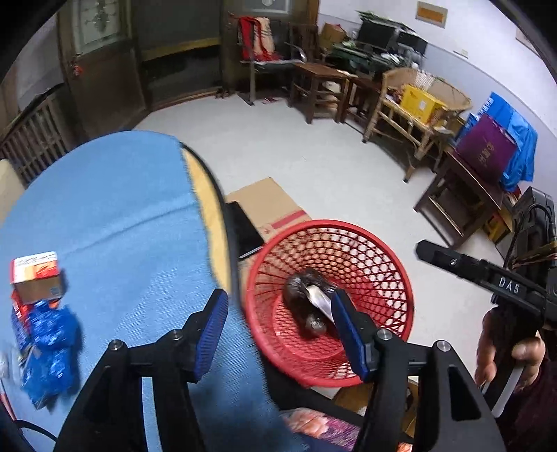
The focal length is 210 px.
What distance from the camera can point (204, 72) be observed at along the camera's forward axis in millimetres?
1938

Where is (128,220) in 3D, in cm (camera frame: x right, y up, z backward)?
(-21.0, 2.5, -24.7)

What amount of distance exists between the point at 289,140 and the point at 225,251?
1472 mm

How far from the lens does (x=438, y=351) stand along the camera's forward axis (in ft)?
0.18

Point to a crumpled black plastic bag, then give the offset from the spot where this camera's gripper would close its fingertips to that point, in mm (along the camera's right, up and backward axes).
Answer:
(299, 288), offset (34, -45, -200)

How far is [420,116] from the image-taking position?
3.415ft

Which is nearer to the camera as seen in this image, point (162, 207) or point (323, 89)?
point (162, 207)

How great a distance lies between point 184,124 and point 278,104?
3.149 ft

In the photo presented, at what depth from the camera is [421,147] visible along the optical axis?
111.4cm

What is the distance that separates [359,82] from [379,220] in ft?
3.99

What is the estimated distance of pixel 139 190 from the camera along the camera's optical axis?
0.28 meters

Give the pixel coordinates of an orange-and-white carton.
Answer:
(34, 274)

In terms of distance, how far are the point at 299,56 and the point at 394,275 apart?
99.20 inches

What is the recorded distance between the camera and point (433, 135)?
102.9cm

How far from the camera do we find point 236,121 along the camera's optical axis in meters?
1.64

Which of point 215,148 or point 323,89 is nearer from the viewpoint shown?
point 215,148

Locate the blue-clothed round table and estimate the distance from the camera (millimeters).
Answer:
[122,208], 258 millimeters

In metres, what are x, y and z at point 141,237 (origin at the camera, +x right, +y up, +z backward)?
(-0.174, 0.002, -0.234)

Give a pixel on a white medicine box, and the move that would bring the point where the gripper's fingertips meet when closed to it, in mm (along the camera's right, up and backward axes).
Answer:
(318, 300), offset (60, -57, -172)

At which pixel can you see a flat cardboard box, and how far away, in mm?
(268, 205), 517 mm

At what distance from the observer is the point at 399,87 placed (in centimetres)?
114.3

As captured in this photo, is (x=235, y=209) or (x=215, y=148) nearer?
(x=235, y=209)

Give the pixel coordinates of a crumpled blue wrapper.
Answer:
[45, 344]
